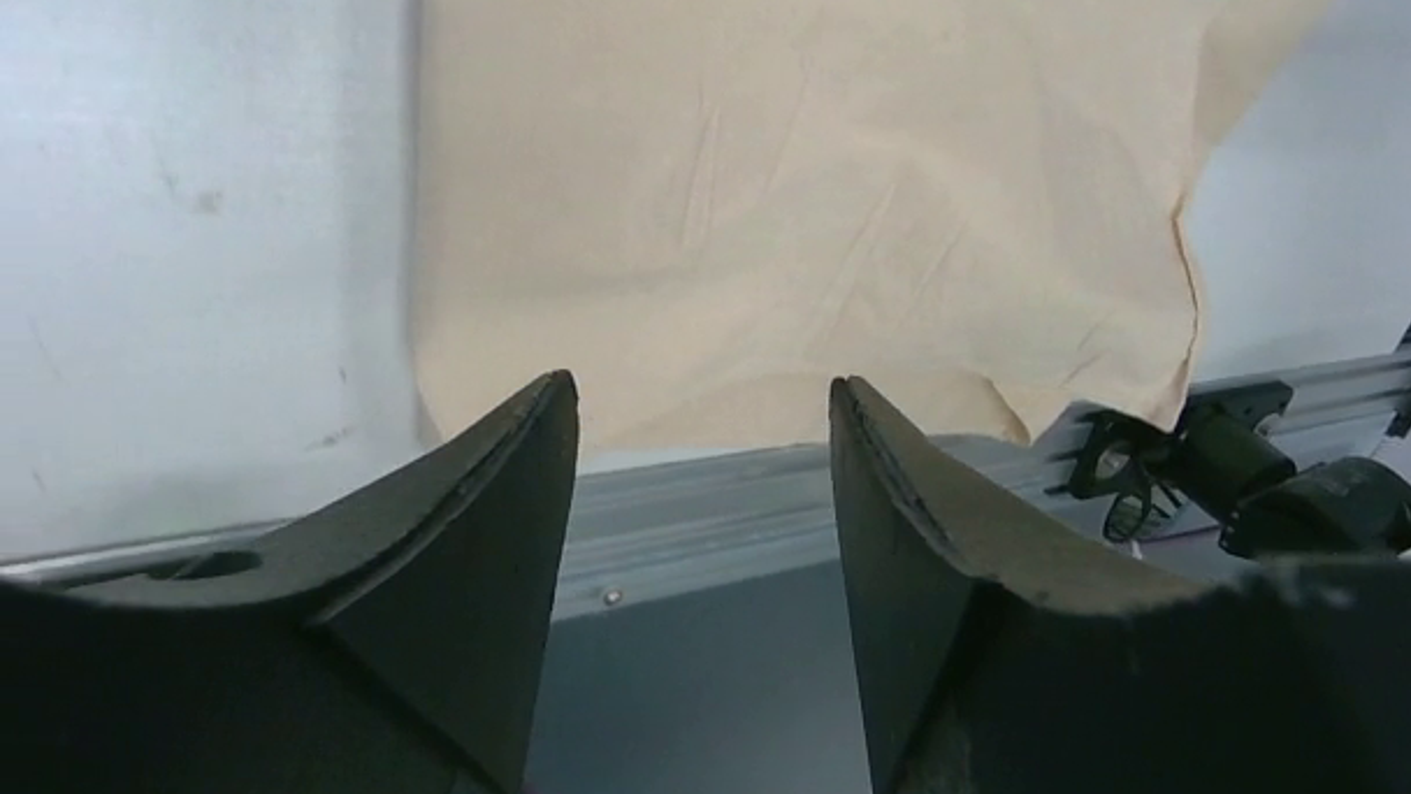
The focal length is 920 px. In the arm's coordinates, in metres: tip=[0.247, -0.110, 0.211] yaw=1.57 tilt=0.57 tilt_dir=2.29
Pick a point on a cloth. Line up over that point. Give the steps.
Cloth: at (848, 38)
Where the gripper would land: (473, 72)
Error right in the picture ≈ 0.145 m
Error up in the picture ≈ -0.004 m
Picture right, in the arm's axes = (cos(yaw), sin(yaw)) = (cos(1.57), sin(1.57)) = (0.001, 1.000)
Picture up, in the arm's axes = (-sin(yaw), cos(yaw)) = (-1.000, 0.001)
Move = error right × picture right + error up × picture up = 0.145 × (0.001, 1.000) + (-0.004) × (-1.000, 0.001) = (0.004, 0.145) m
New position = tip + move = (0.247, -0.110) + (0.004, 0.145) = (0.251, 0.035) m
Distance to move = √(0.004² + 0.145²) = 0.145 m
Lined up before the move (within 0.02 m)? 0.145 ≥ 0.02, so no
